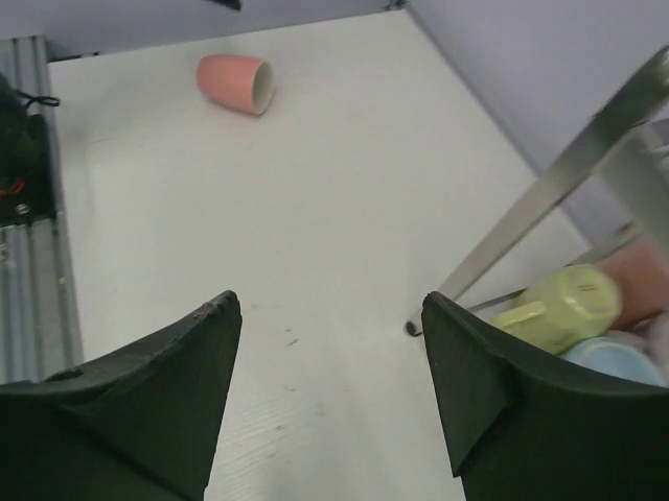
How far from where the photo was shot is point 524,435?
0.236 feet

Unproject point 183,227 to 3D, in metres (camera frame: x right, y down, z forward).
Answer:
(-0.212, -0.037, 0.563)

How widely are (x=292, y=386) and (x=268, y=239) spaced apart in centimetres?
20.3

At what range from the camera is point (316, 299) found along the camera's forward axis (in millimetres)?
530

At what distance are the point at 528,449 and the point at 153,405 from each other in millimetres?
69

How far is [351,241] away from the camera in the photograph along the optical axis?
1.891ft

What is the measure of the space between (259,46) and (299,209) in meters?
0.385

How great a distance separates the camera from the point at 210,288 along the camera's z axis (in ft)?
1.715

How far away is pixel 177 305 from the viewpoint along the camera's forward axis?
1.667ft

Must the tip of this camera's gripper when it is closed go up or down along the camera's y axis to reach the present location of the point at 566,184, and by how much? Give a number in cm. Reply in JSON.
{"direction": "up", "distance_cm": 5.9}

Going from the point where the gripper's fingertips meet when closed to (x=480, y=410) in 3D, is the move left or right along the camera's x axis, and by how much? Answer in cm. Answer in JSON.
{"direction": "right", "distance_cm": 3.5}

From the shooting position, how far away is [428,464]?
0.445 metres

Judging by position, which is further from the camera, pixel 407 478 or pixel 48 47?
pixel 48 47

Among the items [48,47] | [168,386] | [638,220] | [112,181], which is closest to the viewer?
[168,386]

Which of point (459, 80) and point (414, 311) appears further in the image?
point (459, 80)

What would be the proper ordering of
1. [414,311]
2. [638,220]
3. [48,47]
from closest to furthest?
[638,220], [414,311], [48,47]

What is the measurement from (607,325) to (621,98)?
27.6cm

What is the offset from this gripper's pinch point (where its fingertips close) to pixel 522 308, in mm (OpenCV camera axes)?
(196, 40, 275)

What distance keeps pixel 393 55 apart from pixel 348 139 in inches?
9.88

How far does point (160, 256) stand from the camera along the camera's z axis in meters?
0.538

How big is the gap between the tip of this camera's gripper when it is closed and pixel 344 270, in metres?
0.404

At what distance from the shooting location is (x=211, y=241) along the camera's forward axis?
1.824 feet

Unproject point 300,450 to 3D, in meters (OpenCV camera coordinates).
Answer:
(-0.039, 0.215, 0.441)

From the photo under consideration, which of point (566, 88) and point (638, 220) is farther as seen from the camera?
point (566, 88)

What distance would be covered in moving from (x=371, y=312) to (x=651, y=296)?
0.301 metres

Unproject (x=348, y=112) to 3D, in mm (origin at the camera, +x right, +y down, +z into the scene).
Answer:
(22, -245, 703)

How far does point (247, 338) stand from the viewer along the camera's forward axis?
0.496 m
